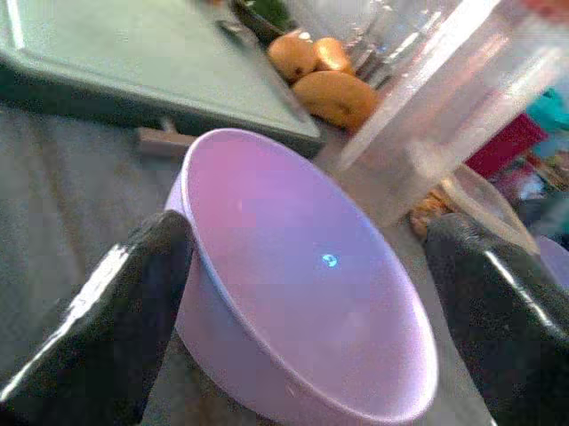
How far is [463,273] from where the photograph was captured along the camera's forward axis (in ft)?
0.257

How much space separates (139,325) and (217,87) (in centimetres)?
27.8

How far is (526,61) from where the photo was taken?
0.242m

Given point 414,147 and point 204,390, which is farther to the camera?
point 414,147

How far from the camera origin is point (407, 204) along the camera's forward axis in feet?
1.020

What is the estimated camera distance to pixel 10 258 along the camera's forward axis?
0.140m

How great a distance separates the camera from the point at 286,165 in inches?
7.96

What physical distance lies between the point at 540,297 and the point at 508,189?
545 mm

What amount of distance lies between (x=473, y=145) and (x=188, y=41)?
0.893ft

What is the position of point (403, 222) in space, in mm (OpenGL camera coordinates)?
(130, -15, -394)

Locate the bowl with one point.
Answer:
[292,284]

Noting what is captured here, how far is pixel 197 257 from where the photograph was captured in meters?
0.101

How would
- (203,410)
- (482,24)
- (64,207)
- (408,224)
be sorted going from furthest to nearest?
(408,224)
(482,24)
(64,207)
(203,410)

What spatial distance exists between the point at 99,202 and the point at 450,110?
24.6 centimetres

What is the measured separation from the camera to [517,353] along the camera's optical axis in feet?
0.206

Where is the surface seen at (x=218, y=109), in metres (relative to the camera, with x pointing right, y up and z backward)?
(-0.052, 0.078, -0.282)

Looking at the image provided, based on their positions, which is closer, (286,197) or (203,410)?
(203,410)

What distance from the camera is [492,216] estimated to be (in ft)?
1.141
